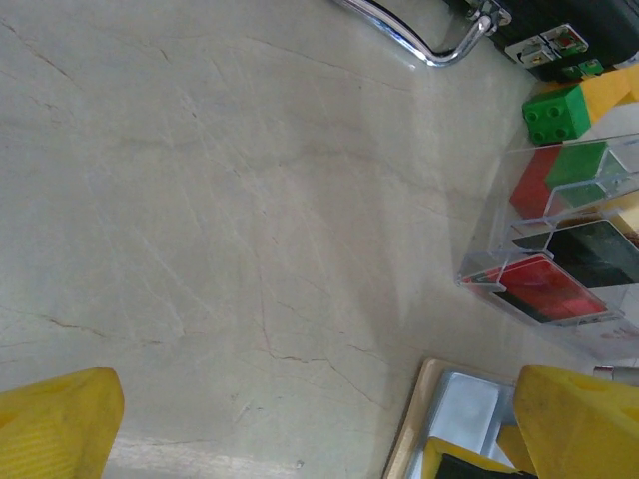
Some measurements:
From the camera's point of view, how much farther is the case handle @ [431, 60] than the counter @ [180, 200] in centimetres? ~5.0 cm
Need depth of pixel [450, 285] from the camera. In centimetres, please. ~26.4 cm
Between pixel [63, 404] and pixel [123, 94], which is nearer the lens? Pixel [63, 404]
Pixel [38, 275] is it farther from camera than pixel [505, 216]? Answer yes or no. No
